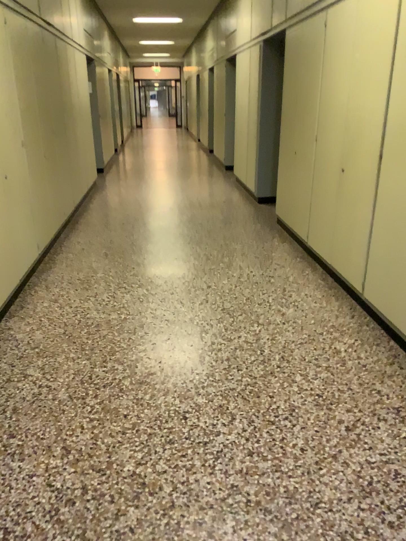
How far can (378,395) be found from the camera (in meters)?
2.35

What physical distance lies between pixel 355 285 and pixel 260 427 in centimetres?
161

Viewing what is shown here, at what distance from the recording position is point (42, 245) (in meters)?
4.28

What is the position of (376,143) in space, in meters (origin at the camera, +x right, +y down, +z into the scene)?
(1.14, -0.79, 2.91)

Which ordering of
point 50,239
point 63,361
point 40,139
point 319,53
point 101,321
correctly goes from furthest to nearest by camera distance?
point 50,239 > point 40,139 > point 319,53 > point 101,321 > point 63,361

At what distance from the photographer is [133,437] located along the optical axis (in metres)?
2.10

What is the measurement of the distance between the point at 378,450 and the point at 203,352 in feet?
3.76

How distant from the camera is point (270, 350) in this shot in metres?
2.79

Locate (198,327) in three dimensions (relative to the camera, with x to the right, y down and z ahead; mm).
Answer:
(-23, 435, 3082)

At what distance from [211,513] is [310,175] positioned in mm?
3232

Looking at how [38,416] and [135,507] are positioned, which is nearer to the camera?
[135,507]

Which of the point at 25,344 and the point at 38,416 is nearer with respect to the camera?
the point at 38,416

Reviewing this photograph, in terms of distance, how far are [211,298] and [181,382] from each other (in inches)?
43.7

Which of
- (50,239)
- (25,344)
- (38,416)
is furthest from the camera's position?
(50,239)

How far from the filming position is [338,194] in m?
3.58

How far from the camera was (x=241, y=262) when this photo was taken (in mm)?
4266

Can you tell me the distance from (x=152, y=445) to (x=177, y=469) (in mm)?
187

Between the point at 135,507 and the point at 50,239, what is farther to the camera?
the point at 50,239

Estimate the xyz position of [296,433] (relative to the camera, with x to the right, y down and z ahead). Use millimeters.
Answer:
(442, 795, 2102)

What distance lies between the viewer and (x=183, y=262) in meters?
4.28

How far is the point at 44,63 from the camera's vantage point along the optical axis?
4.60m

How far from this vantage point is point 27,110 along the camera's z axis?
13.1ft

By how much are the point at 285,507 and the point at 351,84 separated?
9.19 ft
